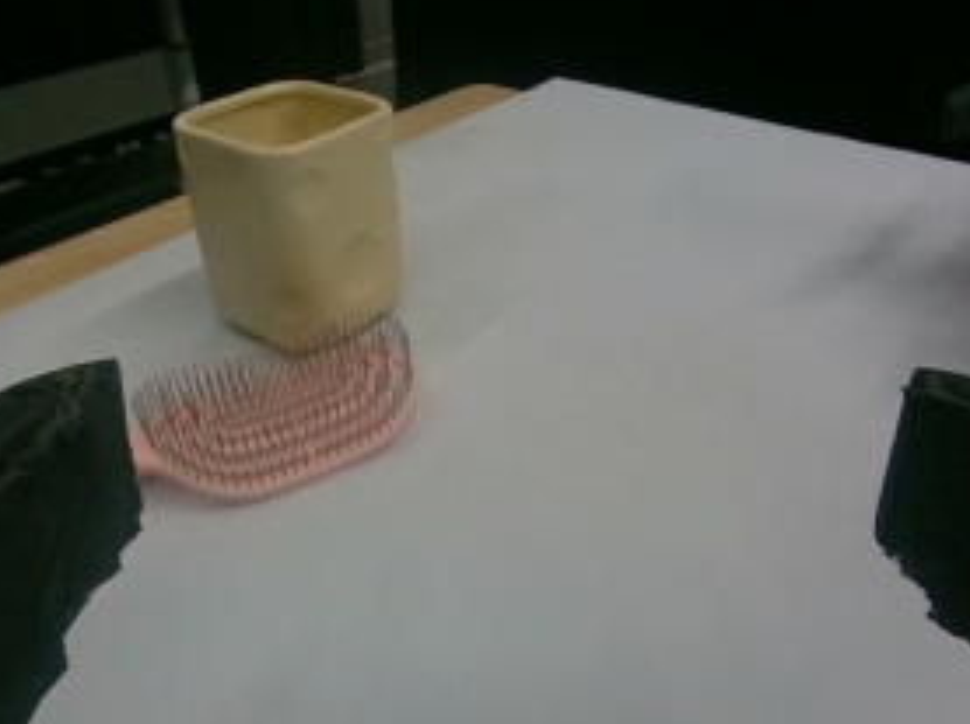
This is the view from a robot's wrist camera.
Width of the cup please. Answer in a sentence.
Answer:
The real width of the cup is roughly 9.7 centimetres.
Need depth of the cup from the camera. Answer in a sentence.
Answer:
Measured from the camera, the cup is 31.9 centimetres away.
Let me check the distance from the pink hairbrush at column 257, row 421 to the cup at column 295, row 166. Answer in a sentence.
Answer:
The actual distance between the pink hairbrush at column 257, row 421 and the cup at column 295, row 166 is close to 11.0 centimetres.
